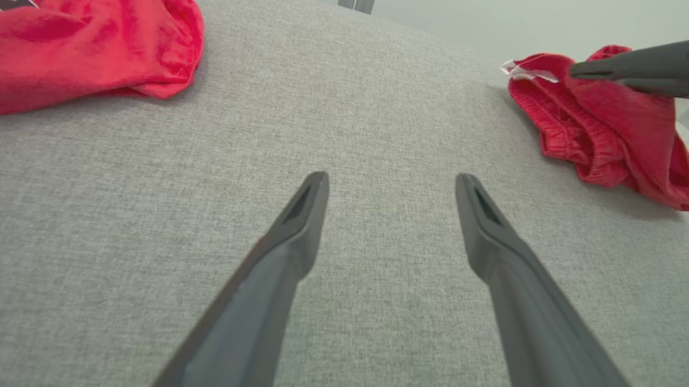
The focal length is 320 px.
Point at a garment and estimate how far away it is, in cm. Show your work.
Position in the image: (604, 123)
Edges: (594, 183), (631, 89)
Apparent span = √((631 − 594)² + (183 − 89)²) = 101 px
Physical span ≈ 7.3 cm
Distance = focal length × physical span ÷ apparent span = 320 × 7.3 ÷ 101 = 23.1 cm
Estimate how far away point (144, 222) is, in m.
0.135
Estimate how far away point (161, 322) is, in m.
0.116
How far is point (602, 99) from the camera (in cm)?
22.9
